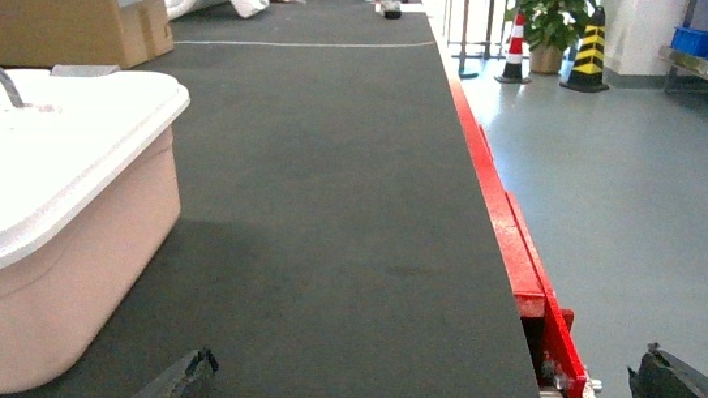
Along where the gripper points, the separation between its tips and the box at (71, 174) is 9.2 in.
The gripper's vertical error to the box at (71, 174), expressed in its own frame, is 2.2 in down.
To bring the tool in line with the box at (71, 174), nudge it left.
